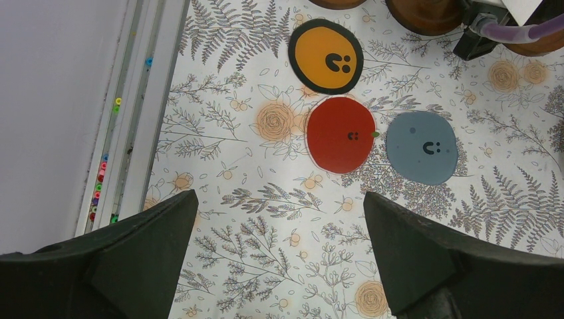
Quick one: depth of the spot at (71, 270)?
A: 0.03 m
B: 0.11 m
C: 0.06 m

C

Which one is more distant from the lens: the spot at (183, 76) or the spot at (392, 295)?
A: the spot at (183, 76)
B: the spot at (392, 295)

A

Camera distance of the spot at (300, 94)?
A: 0.15 m
B: 0.32 m
C: 0.03 m
D: 0.07 m

B

How far back from the lens is the spot at (229, 306)?
A: 0.18 m
B: 0.30 m

B

What's the distance to the spot at (411, 236) from the camera position?
A: 0.06 m
B: 0.10 m

B

